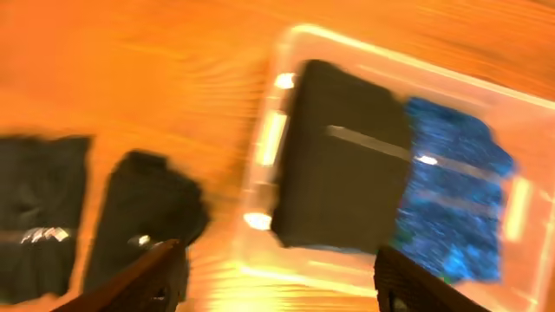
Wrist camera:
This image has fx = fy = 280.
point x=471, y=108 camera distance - 38.0 cm.
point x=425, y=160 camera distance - 36.2 cm.
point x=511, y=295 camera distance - 37.2 cm.
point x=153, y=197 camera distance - 38.7 cm.
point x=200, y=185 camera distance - 42.0 cm.
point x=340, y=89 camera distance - 34.6 cm.
